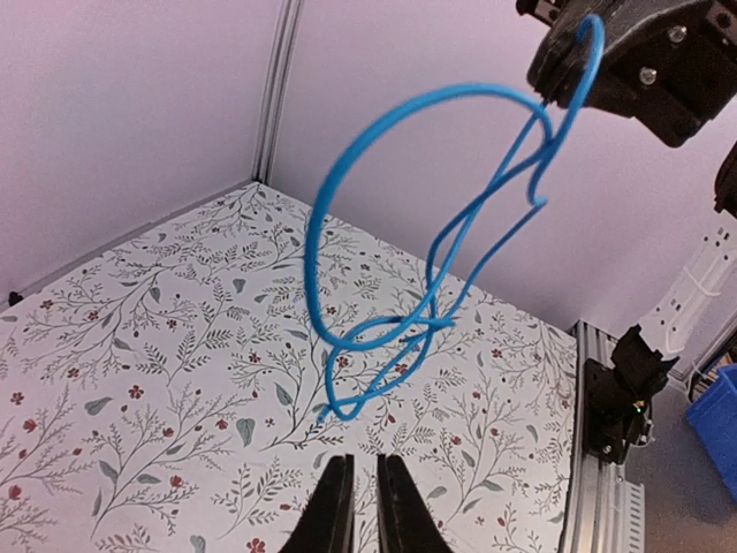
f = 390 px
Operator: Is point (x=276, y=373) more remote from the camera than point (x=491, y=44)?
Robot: No
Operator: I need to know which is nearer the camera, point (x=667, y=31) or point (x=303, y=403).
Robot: point (x=667, y=31)
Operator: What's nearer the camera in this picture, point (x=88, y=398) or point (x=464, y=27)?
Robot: point (x=88, y=398)
